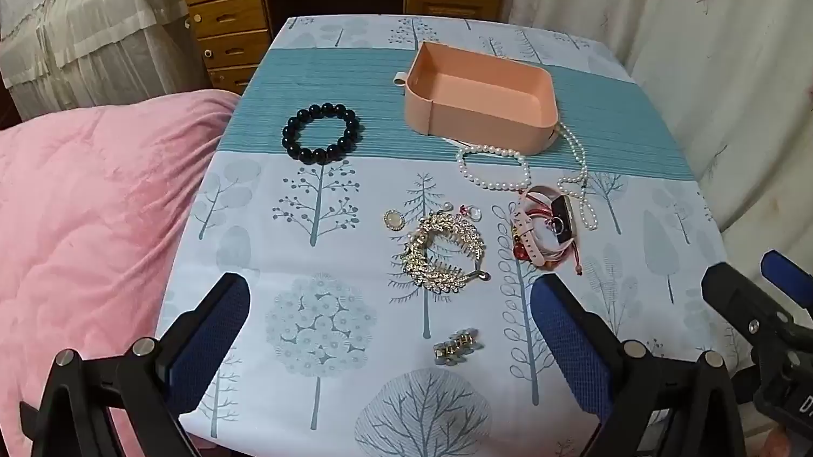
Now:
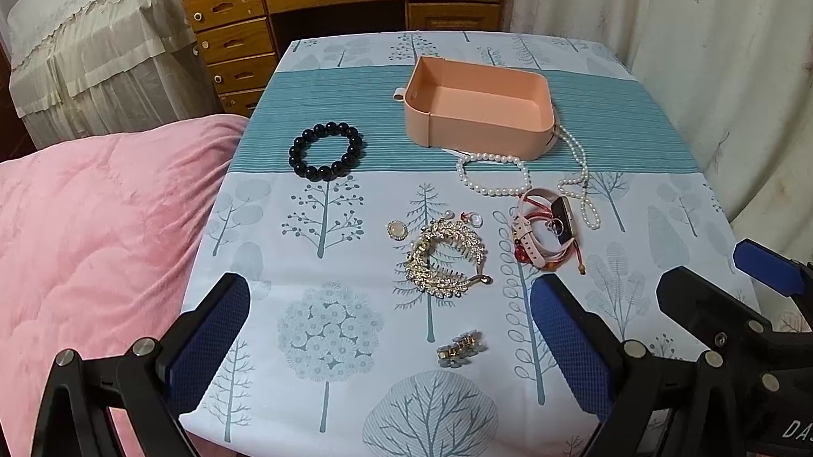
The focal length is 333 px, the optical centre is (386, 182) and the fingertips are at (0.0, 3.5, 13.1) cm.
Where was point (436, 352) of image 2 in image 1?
[432, 350]
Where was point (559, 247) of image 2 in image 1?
[557, 247]
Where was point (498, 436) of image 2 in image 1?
[491, 437]
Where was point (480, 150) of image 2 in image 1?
[481, 141]
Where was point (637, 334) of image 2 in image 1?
[633, 335]
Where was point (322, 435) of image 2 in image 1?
[313, 432]
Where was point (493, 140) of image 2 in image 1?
[494, 132]
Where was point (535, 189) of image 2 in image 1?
[537, 186]
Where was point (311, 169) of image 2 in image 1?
[305, 151]
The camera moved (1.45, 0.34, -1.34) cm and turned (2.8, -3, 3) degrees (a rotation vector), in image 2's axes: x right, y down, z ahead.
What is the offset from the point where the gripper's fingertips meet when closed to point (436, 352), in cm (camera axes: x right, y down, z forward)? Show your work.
In image 1: (432, 350)
Lens distortion: large, but it mostly cancels out here
Without the rotation = (432, 350) rotated by (-2.8, 3, -3) degrees = (461, 369)
Parallax in x = 461 - 436 = 25 px
Pixels from centre = 461 - 386 = 75 px
Depth = (focal length × move right - pixels from centre × move ahead) / parallax = (333 × 1.45 - 75 × (-1.34)) / 25 = (482.85 - (-100.5)) / 25 = 583.35 / 25 = 23.3 cm
Right of the camera ≈ 3.9 cm
Down from the camera ≈ 13.2 cm
From the fingertips = (right, down, depth) - fingertips = (3.9, 13.2, 23.3) - (0.0, 3.5, 13.1) = (3.9, 9.7, 10.2) cm
Would the fingertips close on that exact spot? no
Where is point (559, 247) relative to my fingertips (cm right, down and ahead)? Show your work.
In image 1: (557, 247)
Lens distortion: large, but it mostly cancels out here
Without the rotation = (557, 247) rotated by (-2.8, 3, -3) degrees = (585, 256)
Parallax in x = 585 - 559 = 26 px
Pixels from centre = 585 - 386 = 199 px
Depth = (focal length × move right - pixels from centre × move ahead) / parallax = (333 × 1.45 - 199 × (-1.34)) / 26 = (482.85 - (-266.66)) / 26 = 749.51 / 26 = 28.8 cm
Right of the camera ≈ 16.7 cm
Down from the camera ≈ 6.3 cm
From the fingertips = (right, down, depth) - fingertips = (16.7, 6.3, 28.8) - (0.0, 3.5, 13.1) = (16.7, 2.8, 15.7) cm
Would the fingertips close on that exact spot? no
